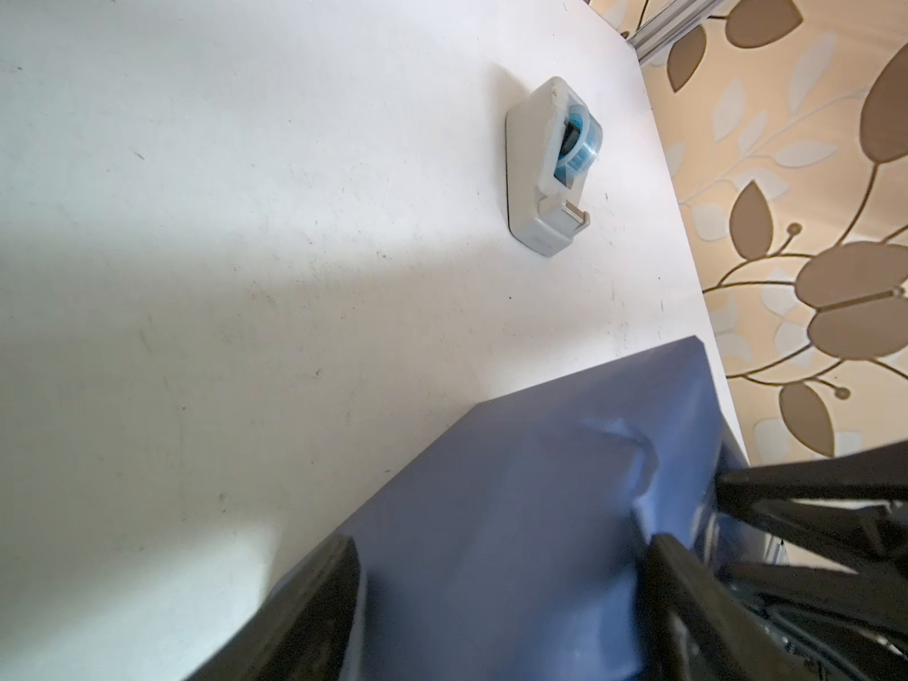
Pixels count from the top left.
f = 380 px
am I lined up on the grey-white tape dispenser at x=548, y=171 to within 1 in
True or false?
false
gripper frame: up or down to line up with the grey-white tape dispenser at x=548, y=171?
up
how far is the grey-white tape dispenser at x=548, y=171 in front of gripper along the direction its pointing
23.6 cm
